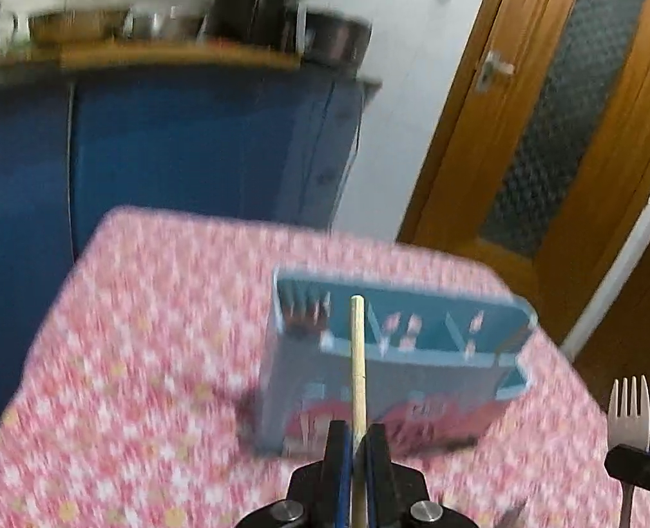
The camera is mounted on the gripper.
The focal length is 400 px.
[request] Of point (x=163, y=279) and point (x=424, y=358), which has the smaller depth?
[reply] Point (x=424, y=358).
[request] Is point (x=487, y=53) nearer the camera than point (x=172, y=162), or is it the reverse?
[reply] Point (x=172, y=162).
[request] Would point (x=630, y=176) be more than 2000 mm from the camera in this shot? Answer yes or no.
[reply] No.
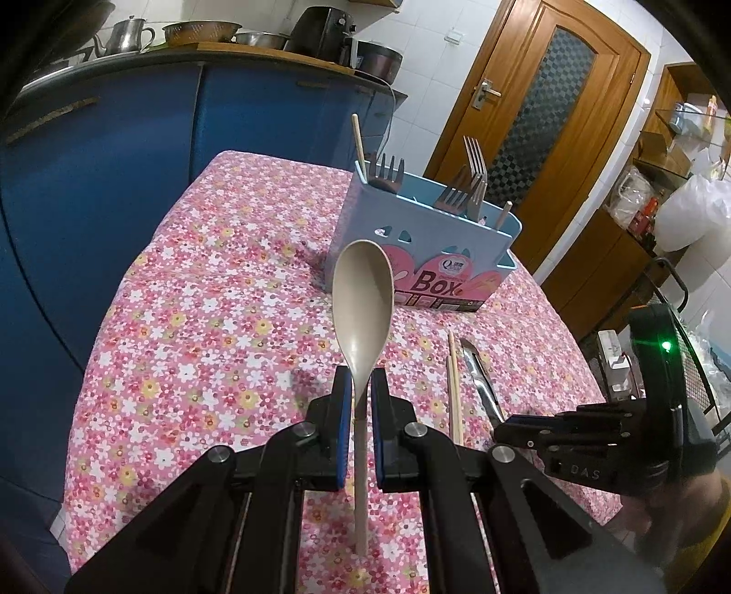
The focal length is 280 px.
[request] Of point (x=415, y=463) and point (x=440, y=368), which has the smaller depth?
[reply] Point (x=415, y=463).
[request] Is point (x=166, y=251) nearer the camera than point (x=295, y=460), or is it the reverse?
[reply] Point (x=295, y=460).
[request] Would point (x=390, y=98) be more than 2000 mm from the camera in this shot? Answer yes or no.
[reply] No.
